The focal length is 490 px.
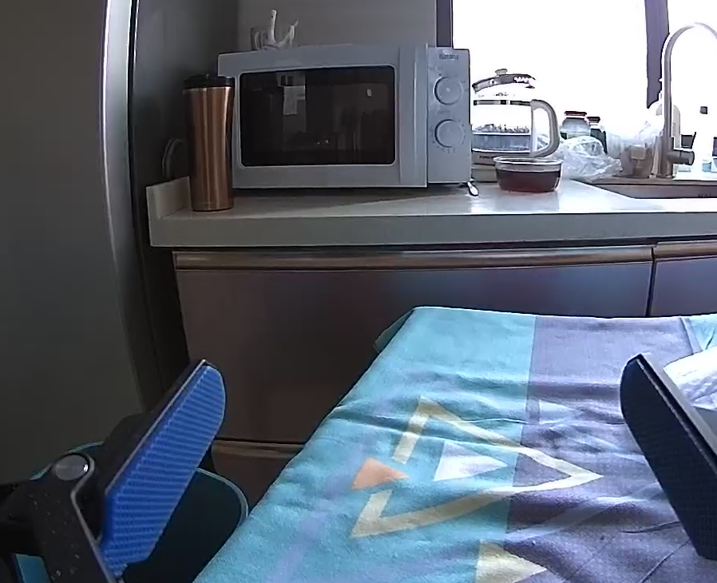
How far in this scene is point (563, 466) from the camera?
0.277 metres

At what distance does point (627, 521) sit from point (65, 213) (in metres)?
0.680

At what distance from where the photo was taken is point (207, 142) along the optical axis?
0.683 metres

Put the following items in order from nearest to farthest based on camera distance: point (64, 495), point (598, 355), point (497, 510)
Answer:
point (64, 495) → point (497, 510) → point (598, 355)

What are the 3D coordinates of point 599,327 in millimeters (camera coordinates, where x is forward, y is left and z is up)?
(458, -242, -42)

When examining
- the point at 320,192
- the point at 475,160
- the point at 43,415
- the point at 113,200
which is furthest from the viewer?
the point at 475,160

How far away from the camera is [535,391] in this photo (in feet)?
1.191

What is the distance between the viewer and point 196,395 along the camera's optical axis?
104 millimetres

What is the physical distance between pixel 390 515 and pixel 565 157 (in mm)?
1027

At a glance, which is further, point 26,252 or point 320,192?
point 320,192

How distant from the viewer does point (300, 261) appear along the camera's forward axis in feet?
2.204

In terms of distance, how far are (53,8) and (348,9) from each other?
0.766 meters

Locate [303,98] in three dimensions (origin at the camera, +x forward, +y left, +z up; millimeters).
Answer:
(794, 101, 326)

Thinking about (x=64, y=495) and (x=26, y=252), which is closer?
(x=64, y=495)

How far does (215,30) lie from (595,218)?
833 mm

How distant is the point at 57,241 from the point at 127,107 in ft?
0.687

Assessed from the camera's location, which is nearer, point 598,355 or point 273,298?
point 598,355

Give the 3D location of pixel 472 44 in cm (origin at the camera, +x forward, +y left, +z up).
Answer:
(120.1, -30.3, 67.5)

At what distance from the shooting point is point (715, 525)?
0.061m

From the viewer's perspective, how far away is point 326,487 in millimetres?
275

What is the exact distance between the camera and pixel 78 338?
2.060ft

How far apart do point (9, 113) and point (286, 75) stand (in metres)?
0.471

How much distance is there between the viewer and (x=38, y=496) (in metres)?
0.065
